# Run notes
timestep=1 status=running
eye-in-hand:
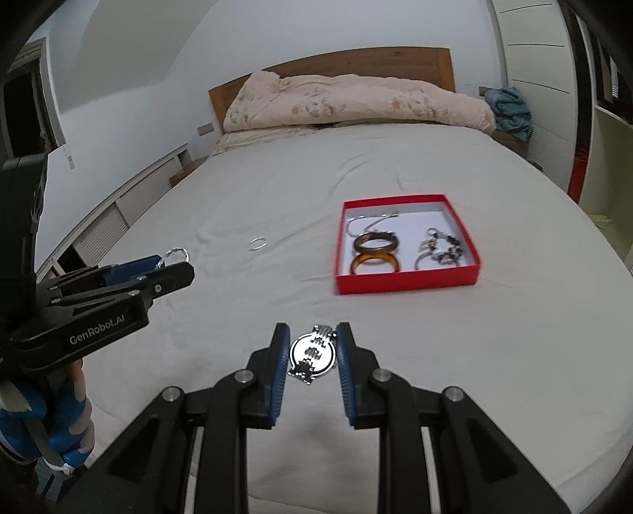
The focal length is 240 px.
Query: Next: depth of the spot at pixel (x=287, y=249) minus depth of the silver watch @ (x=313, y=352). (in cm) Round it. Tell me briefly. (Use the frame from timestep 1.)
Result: Roughly 33 cm farther from the camera.
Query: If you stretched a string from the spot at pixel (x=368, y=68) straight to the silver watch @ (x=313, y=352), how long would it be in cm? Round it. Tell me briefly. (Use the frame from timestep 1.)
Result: Roughly 180 cm.
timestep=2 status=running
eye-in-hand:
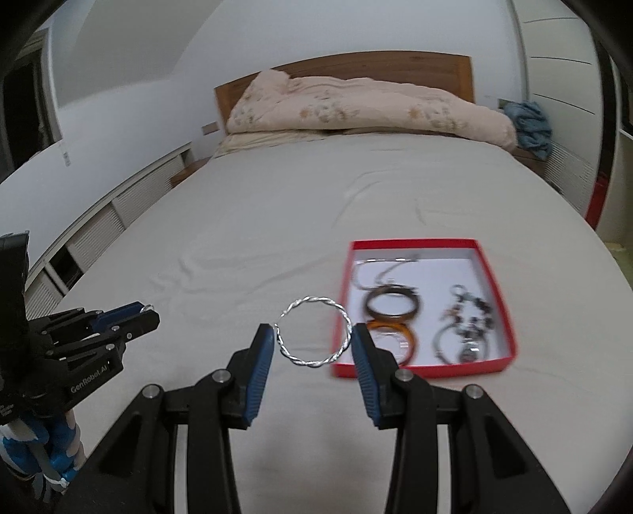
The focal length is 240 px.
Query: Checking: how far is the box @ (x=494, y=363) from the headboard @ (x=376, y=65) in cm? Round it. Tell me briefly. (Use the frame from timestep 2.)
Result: Approximately 167 cm.
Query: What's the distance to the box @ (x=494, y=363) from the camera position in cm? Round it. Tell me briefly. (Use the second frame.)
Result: I'd say 19 cm.
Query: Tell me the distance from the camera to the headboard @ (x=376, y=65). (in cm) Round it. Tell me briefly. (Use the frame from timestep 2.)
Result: Its depth is about 111 cm.
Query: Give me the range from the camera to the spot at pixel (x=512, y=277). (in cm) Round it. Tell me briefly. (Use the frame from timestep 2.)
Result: Somewhere near 29 cm.
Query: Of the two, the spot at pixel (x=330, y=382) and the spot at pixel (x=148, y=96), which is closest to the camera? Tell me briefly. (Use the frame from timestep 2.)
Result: That would be the spot at pixel (x=330, y=382).
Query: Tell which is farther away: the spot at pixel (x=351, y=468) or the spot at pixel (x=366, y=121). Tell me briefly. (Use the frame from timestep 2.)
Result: The more distant is the spot at pixel (x=366, y=121).
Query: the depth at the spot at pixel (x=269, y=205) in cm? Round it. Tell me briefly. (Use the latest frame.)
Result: Roughly 62 cm from the viewpoint.
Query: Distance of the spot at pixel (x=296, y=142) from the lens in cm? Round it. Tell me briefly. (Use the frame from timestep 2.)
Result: 119 cm or so.
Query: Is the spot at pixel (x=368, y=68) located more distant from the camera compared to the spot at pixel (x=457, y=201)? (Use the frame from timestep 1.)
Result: yes
